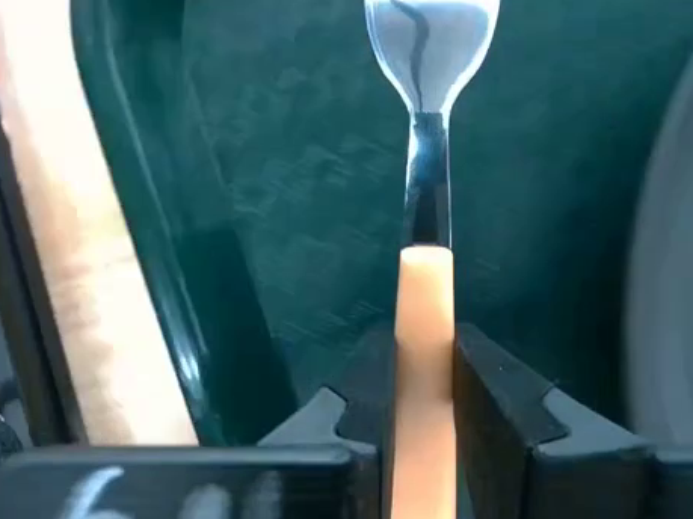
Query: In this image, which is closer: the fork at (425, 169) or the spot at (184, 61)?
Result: The fork at (425, 169)
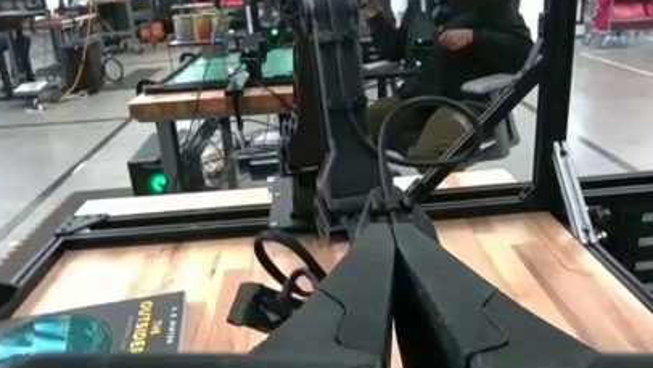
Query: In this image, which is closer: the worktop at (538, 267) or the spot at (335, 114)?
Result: The spot at (335, 114)
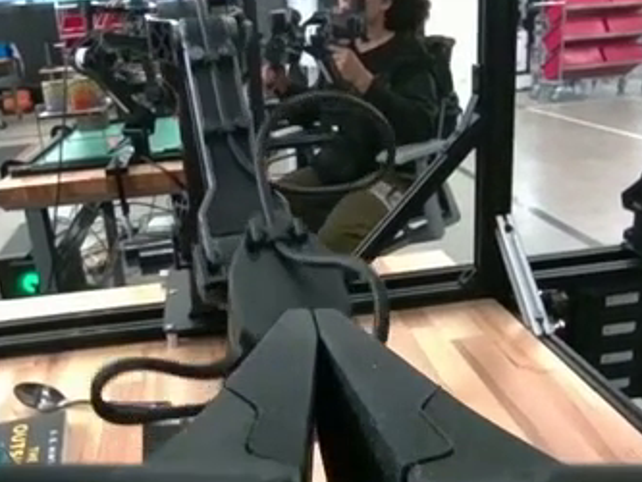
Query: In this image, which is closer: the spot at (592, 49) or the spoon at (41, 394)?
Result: The spoon at (41, 394)
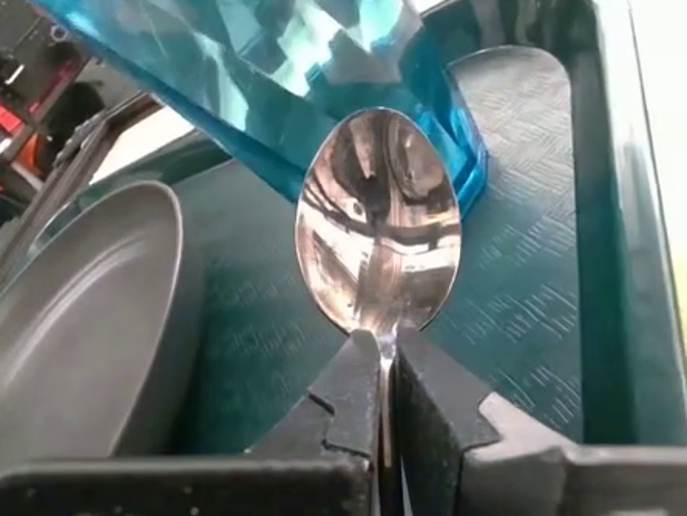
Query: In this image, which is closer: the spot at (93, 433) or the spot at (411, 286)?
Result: The spot at (411, 286)
